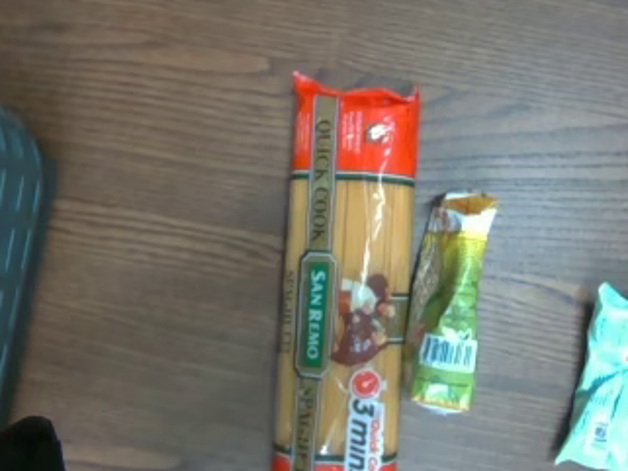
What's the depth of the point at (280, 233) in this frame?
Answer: 447 millimetres.
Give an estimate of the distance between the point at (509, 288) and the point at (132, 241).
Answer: 264 millimetres.
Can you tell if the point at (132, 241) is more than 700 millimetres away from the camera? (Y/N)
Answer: N.
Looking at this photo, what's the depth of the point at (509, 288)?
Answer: 431 millimetres.
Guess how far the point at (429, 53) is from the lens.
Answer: 443 millimetres.
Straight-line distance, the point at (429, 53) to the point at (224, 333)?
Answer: 243 millimetres.
